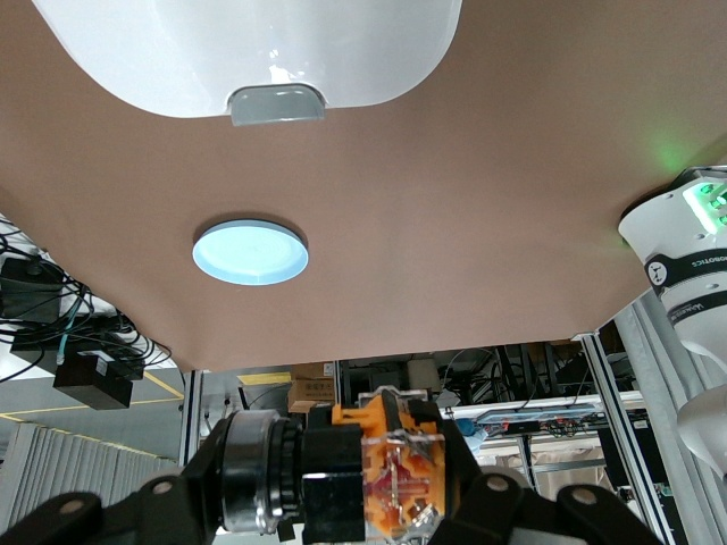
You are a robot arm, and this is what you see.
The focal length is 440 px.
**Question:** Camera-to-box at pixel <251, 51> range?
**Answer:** Somewhere near 262 millimeters.

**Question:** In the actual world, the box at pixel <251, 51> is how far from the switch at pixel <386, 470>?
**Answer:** Straight line: 246 millimeters.

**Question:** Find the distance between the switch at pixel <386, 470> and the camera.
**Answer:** I'd estimate 126 millimeters.

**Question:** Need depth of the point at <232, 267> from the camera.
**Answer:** I'd say 767 millimeters.

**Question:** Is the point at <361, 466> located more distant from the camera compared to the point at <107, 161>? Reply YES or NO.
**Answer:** NO.

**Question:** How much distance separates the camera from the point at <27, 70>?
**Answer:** Close to 425 millimeters.

